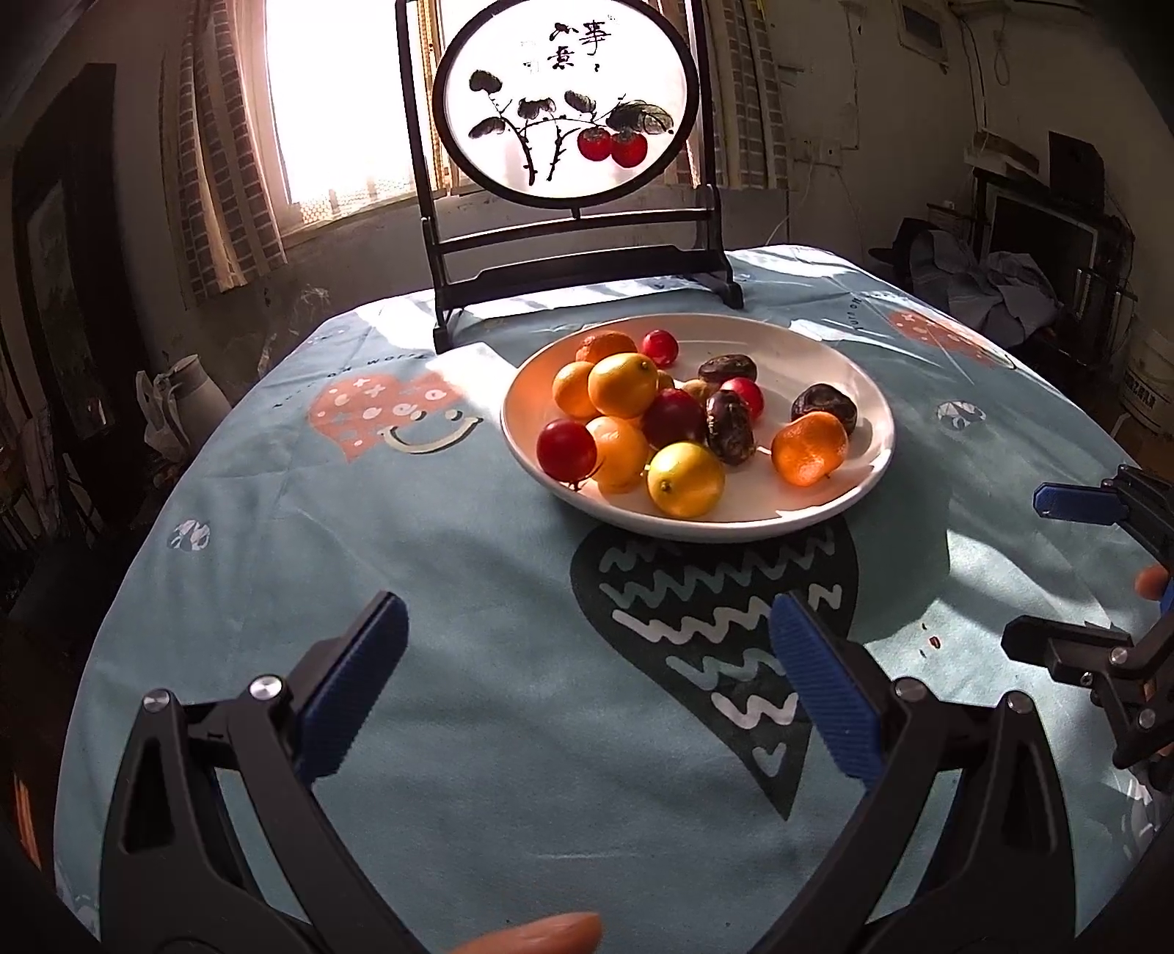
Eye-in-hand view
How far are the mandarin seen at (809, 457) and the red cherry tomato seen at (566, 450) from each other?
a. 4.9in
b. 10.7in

a.

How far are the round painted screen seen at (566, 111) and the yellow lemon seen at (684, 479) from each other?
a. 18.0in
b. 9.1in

a.

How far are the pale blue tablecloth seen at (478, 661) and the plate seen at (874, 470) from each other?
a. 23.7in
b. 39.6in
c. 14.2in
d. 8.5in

d.

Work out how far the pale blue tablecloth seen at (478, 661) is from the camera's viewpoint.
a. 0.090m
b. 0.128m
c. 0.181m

c.

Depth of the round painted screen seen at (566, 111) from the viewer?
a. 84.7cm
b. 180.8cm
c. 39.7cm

c.

